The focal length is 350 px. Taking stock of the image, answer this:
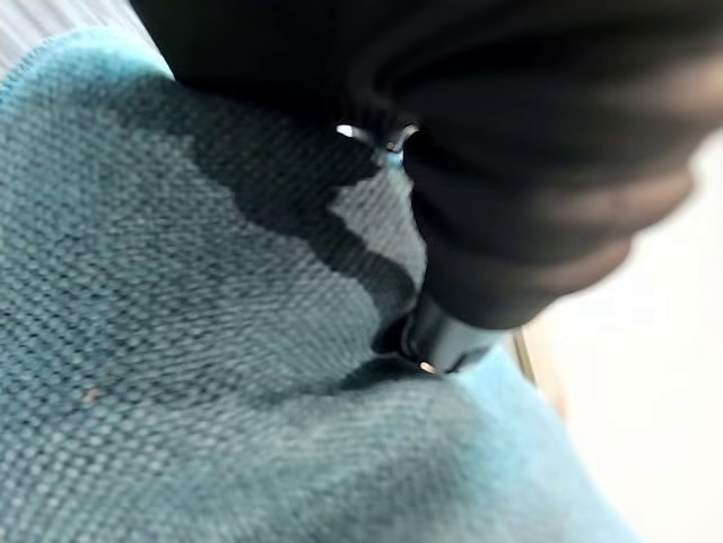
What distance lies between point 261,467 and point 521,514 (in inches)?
2.75

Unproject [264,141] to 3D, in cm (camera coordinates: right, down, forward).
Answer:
(-2.1, -3.1, 7.3)

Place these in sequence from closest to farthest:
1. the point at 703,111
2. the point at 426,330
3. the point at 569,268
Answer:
the point at 703,111
the point at 569,268
the point at 426,330

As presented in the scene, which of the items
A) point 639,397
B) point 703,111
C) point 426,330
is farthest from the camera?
point 639,397

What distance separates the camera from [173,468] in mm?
72

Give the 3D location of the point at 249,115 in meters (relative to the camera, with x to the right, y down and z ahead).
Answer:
(-0.025, -0.036, 0.073)

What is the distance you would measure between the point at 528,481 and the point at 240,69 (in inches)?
4.99

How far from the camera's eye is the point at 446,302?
2.99 inches

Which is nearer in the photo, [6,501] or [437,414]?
[6,501]

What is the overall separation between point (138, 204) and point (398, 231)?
0.178 feet

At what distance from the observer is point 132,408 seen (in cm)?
6.8

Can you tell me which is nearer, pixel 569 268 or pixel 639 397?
pixel 569 268

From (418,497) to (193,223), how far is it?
0.079 metres

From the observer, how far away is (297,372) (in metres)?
0.076

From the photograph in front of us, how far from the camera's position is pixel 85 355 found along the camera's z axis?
2.57 inches

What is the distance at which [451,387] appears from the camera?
4.04 inches

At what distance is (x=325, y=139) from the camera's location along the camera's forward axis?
7.5 centimetres

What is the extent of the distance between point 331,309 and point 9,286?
59mm

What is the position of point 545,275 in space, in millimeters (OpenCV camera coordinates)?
(32, -3, 65)

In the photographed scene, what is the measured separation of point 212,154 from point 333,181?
0.025 meters

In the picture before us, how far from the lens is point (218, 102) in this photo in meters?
0.074

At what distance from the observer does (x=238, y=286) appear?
6.9 cm
